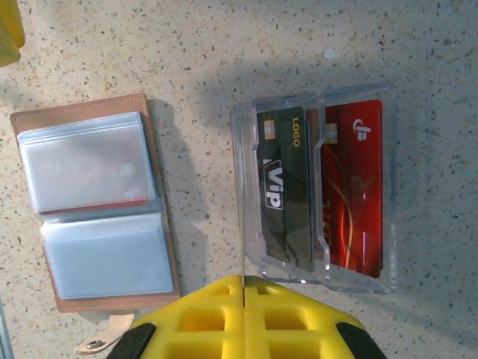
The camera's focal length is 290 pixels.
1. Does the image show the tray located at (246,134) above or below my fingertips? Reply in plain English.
The tray located at (246,134) appears above the fingertips in the image.
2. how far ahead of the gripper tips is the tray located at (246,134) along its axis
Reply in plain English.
The gripper's remaining advance to be level with the tray located at (246,134) is 12.7 cm.
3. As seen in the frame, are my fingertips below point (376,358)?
No.
